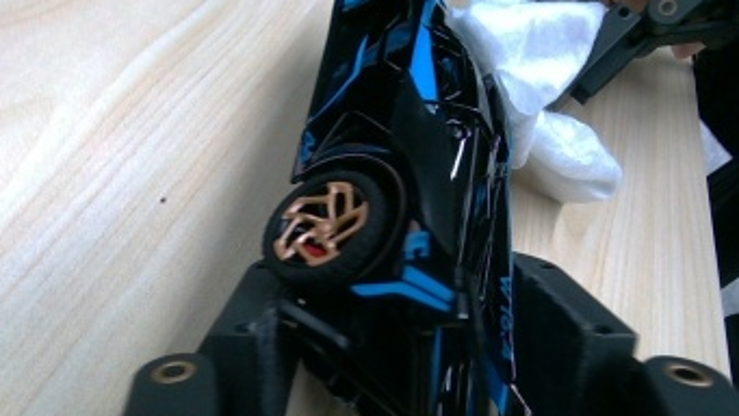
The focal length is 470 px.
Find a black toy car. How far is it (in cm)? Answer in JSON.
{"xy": [386, 243], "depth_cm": 7.6}
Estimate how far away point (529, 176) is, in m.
0.17
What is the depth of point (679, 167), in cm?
22.3
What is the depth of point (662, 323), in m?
0.17
